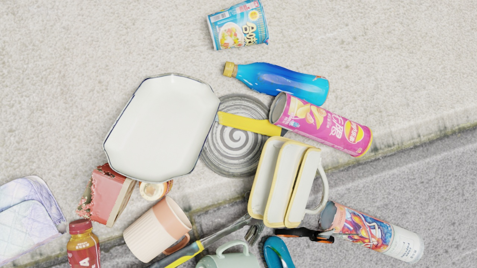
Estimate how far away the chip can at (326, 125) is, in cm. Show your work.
Edge pixels: (271, 104), (370, 146)
Real span across the line of sight ≈ 22.1 cm
Span in the image = √((370 - 271)² + (146 - 104)²) = 108 px
Focal length ≈ 340 px
Depth = focal length · real span / span in the image = 340 · 22.1 / 108 = 69.6 cm
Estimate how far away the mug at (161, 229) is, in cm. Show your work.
Edge pixels: (130, 251), (182, 209)
Real span across the line of sight ≈ 13.1 cm
Span in the image = √((182 - 130)² + (251 - 209)²) = 67 px
Depth = focal length · real span / span in the image = 340 · 13.1 / 67 = 66.5 cm
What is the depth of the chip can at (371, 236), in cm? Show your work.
Edge pixels: (320, 213), (423, 252)
Real span across the line of sight ≈ 23.7 cm
Span in the image = √((423 - 320)² + (252 - 213)²) = 110 px
Depth = focal length · real span / span in the image = 340 · 23.7 / 110 = 73.3 cm
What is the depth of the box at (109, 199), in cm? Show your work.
Edge pixels: (108, 163), (84, 218)
Real span across the line of sight ≈ 10.6 cm
Span in the image = √((108 - 84)² + (218 - 163)²) = 60 px
Depth = focal length · real span / span in the image = 340 · 10.6 / 60 = 60.1 cm
